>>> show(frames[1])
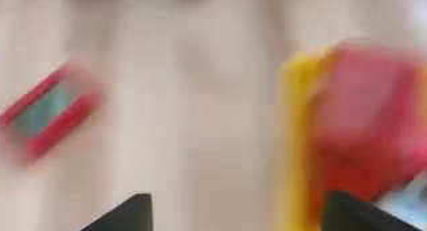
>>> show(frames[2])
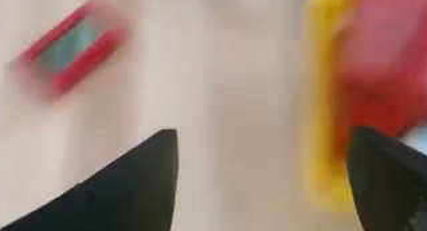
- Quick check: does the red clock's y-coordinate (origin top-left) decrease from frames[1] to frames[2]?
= yes
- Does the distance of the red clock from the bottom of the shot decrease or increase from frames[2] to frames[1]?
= decrease
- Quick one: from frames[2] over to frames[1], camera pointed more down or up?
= up
